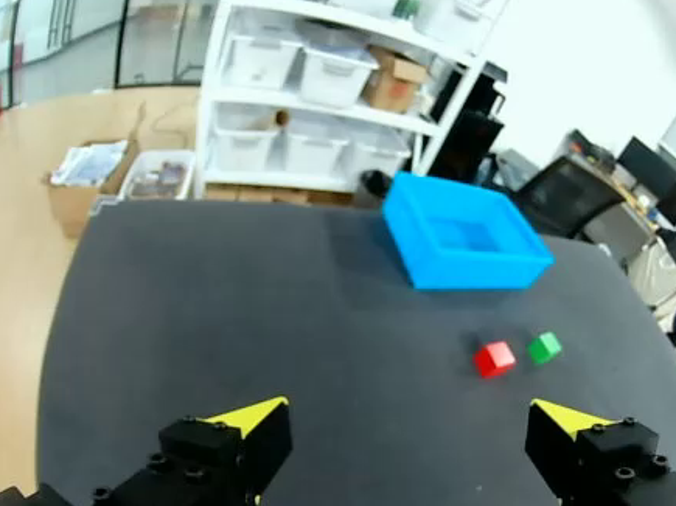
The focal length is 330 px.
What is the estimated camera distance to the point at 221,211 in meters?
0.399

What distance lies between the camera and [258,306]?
315 mm

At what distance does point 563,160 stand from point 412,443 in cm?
125.7

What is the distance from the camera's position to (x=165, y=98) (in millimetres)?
2339

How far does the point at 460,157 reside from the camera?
5.808ft

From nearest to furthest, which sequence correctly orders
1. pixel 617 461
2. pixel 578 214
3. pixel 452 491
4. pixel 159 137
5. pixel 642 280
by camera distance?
1. pixel 617 461
2. pixel 452 491
3. pixel 578 214
4. pixel 642 280
5. pixel 159 137

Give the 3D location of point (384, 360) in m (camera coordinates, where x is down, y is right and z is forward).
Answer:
(0.107, 0.044, 0.310)

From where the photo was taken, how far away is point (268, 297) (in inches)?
12.89

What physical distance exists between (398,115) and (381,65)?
0.257 m

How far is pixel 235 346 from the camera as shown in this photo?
0.277m

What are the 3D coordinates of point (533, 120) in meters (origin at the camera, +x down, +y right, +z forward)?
(-1.078, 1.436, 2.054)

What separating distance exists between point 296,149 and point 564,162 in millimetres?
1169

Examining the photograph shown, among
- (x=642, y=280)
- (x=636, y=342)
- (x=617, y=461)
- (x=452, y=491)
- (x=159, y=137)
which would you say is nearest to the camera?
(x=617, y=461)

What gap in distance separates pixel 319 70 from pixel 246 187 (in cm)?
69.2

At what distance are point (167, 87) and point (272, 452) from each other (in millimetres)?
3371

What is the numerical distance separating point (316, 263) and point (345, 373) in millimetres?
142

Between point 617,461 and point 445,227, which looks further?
point 445,227

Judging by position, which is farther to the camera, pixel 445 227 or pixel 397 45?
pixel 397 45

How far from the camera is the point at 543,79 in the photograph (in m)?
1.844

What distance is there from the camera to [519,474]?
0.237 meters

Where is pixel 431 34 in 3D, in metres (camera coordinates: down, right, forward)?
(-0.961, 0.341, 1.156)

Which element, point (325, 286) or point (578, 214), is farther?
point (578, 214)

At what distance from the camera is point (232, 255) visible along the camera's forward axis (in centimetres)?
35.3
